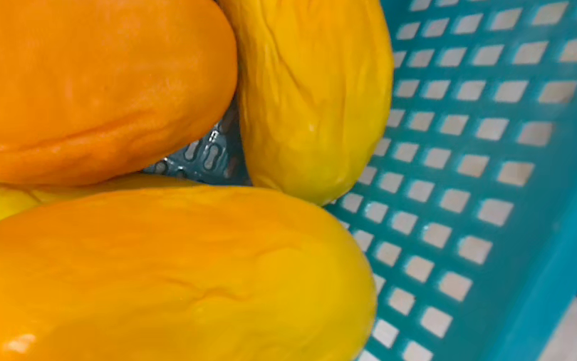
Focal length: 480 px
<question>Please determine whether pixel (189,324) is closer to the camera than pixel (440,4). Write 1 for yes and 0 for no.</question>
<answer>1</answer>
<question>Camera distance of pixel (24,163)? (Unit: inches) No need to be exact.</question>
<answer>5</answer>
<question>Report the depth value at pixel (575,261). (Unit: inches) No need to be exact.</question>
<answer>5</answer>
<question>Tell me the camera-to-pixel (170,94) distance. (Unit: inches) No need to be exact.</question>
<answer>5</answer>
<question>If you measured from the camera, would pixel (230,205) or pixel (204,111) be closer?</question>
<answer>pixel (230,205)</answer>
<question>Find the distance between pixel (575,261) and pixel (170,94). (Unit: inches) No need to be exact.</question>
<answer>4</answer>
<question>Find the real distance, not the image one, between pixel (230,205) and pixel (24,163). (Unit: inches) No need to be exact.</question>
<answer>2</answer>
